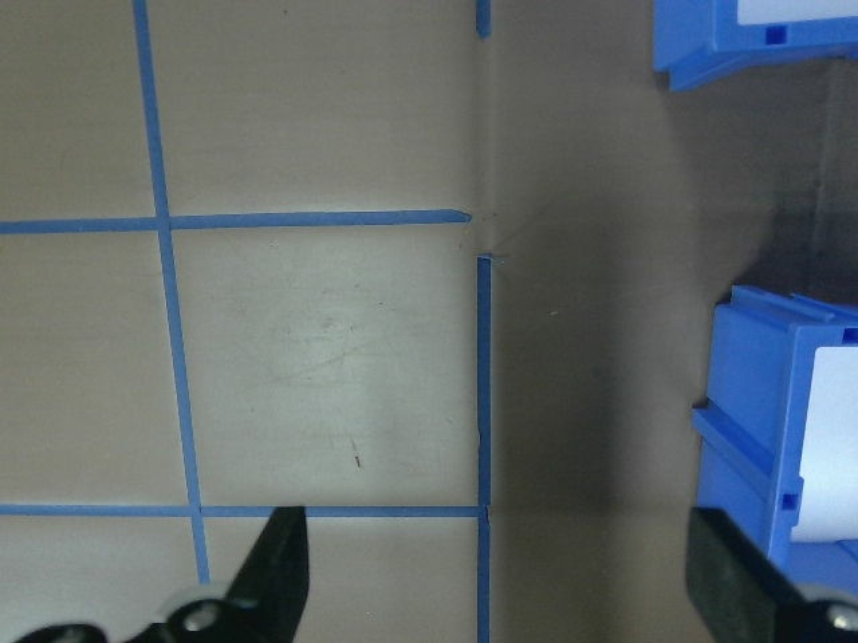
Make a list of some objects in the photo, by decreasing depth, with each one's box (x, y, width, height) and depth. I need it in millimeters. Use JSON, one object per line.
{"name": "blue plastic bin", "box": [693, 287, 165, 306], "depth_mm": 409}
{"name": "blue plastic bin", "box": [654, 0, 204, 90], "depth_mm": 344}

